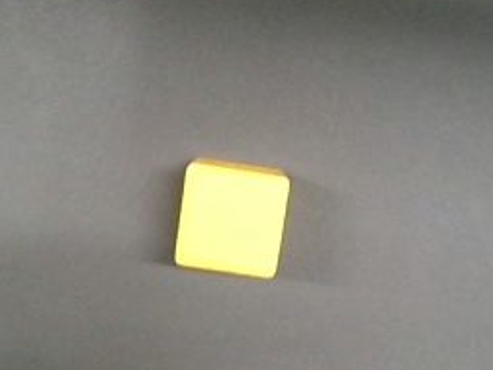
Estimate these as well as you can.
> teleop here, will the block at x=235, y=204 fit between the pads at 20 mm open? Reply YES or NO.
NO
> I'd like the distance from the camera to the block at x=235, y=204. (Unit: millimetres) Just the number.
368
